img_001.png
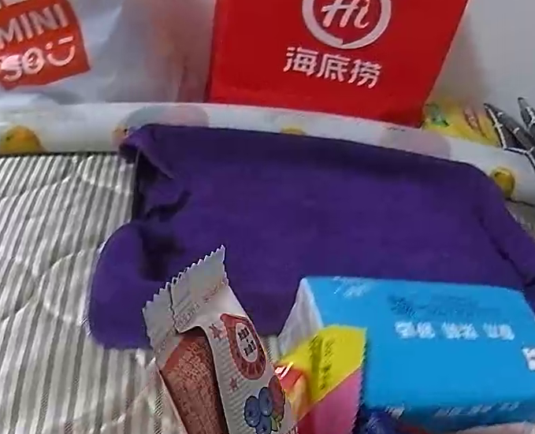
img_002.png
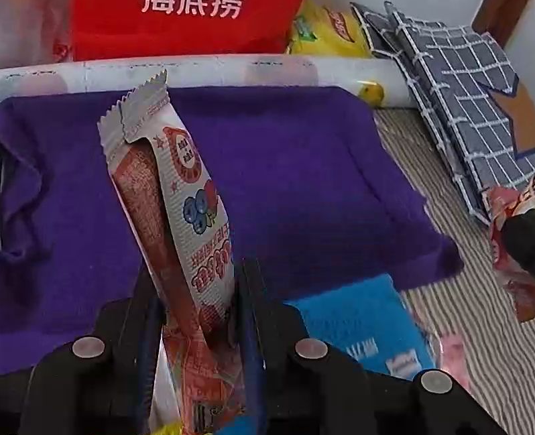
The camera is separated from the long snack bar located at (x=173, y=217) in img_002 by 3.5 inches.
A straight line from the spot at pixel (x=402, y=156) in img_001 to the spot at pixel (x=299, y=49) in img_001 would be 5.7 inches long.
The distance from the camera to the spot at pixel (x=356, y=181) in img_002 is 14.9 inches.
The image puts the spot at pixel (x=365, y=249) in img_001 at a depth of 14.8 inches.
